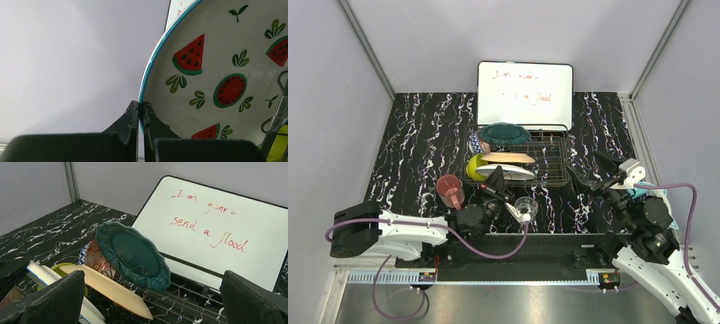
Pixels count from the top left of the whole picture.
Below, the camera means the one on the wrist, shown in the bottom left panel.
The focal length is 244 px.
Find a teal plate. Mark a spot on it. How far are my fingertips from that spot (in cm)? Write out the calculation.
Where the fingertips would meet: at (150, 275), depth: about 14.9 cm
Teal plate: at (132, 254), depth: about 56.3 cm
Forward = object depth - fingertip depth = 56.3 - 14.9 = 41.4 cm
Right of the fingertips: about -4.6 cm
Down from the fingertips: about 0.7 cm
Distance = sqrt(forward^2 + right^2 + down^2) = sqrt(41.4^2 + (-4.6)^2 + 0.7^2) = 41.7 cm
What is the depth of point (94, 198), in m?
1.040
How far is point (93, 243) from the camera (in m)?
0.568
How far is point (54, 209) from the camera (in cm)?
100.2
